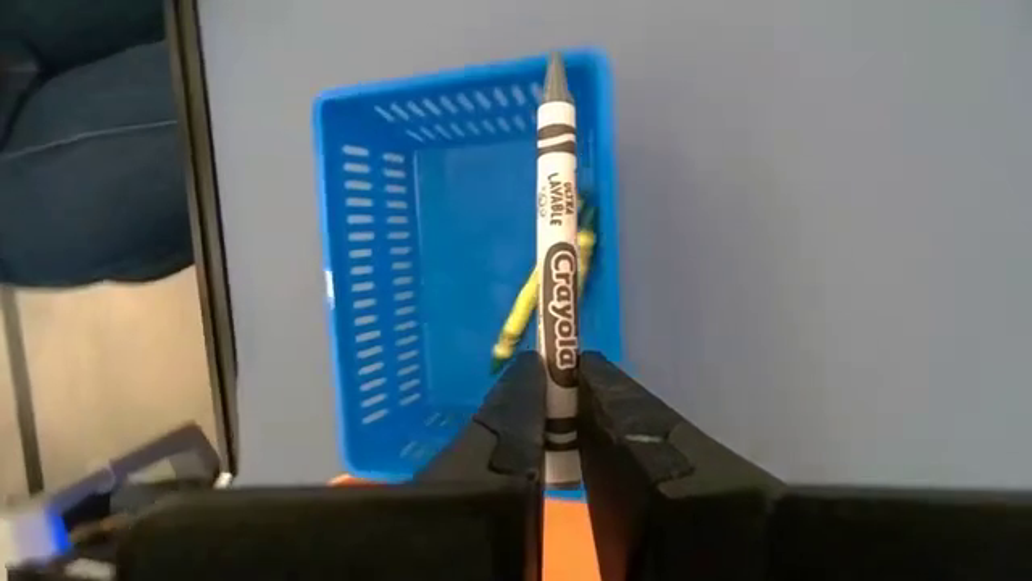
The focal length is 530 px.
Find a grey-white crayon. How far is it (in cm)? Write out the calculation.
Location: (557, 113)
Endpoints: (556, 55), (559, 488)
Apparent size = sqrt((559 - 556)^2 + (488 - 55)^2) = 433 px
Actual size ≈ 8.9 cm
Depth = focal length * actual size / apparent size = 530 * 8.9 / 433 = 10.9 cm
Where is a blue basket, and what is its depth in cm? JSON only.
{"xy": [424, 137], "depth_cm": 23.1}
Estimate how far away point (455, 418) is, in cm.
24.4
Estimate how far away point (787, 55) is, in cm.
19.8
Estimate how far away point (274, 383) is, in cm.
28.9
